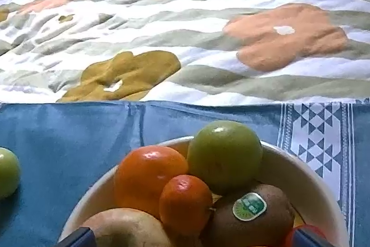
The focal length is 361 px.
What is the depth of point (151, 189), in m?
0.247
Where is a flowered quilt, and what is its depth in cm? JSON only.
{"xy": [235, 44], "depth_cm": 77.6}
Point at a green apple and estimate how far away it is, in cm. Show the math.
Pixel: (225, 155)
Edge pixels: (197, 133), (256, 179)
Span in pixels = √((256 - 197)² + (179 - 133)²) = 75 px
Physical span ≈ 5.3 cm
Depth = focal length · physical span / span in pixels = 361 · 5.3 / 75 = 25.5 cm
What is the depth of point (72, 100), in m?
0.798
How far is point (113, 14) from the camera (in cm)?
105.6
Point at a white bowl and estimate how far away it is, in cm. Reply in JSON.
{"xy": [321, 189], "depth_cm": 23.5}
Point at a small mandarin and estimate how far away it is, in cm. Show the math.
Pixel: (185, 203)
Edge pixels: (183, 236), (188, 174)
Span in pixels = √((188 - 183)² + (236 - 174)²) = 62 px
Physical span ≈ 3.9 cm
Depth = focal length · physical span / span in pixels = 361 · 3.9 / 62 = 22.7 cm
